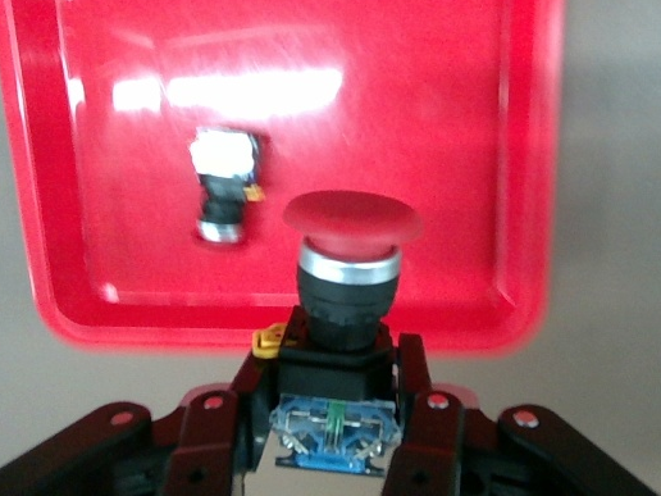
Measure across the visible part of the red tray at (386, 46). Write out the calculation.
True size ≈ 33.1 cm
Opposite edges: (9, 132), (555, 132)
Size in the image = 555 - 9 = 546 px
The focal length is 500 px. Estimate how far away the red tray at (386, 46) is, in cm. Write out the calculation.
Depth = focal length × true size / size in the image = 500 × 33.1 / 546 = 30.3 cm
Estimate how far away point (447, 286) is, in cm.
34.1
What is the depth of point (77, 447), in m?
0.098
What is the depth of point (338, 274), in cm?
12.9
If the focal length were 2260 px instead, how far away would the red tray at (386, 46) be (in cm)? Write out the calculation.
Depth = focal length × true size / size in the image = 2260 × 33.1 / 546 = 137.0 cm
